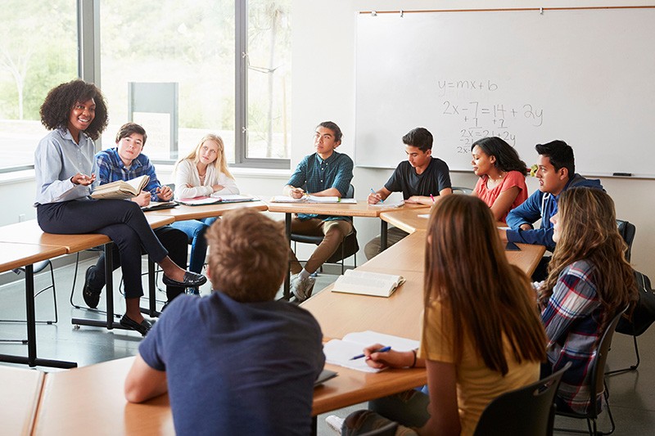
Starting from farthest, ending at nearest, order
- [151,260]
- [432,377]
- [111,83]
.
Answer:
1. [111,83]
2. [151,260]
3. [432,377]

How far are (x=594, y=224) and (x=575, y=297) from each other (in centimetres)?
28

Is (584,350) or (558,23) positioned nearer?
(584,350)

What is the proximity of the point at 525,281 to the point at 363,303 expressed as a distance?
834 millimetres

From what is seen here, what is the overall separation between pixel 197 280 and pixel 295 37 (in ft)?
8.38

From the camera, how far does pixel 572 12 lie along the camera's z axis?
5.36 metres

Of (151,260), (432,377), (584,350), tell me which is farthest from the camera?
(151,260)

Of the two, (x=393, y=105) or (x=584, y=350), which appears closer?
(x=584, y=350)

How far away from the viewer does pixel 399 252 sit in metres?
3.70

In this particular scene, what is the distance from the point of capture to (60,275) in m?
5.92

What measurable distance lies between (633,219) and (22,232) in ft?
13.7

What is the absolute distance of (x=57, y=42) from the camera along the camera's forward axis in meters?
6.20

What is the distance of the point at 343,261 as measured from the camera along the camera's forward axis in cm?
589

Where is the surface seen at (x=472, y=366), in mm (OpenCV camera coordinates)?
(361, 368, 1846)

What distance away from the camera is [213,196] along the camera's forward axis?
5289 millimetres

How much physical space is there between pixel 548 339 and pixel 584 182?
162 centimetres

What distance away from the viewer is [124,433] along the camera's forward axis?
5.38 ft

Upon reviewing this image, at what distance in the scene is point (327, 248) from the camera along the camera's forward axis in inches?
210

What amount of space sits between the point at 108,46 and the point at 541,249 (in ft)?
14.8

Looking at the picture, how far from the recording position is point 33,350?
3783mm

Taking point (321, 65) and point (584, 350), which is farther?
point (321, 65)

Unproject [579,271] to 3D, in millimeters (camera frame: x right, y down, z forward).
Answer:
(882, 186, 2600)

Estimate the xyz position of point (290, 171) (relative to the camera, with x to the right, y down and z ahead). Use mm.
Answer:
(-320, -400, 6367)
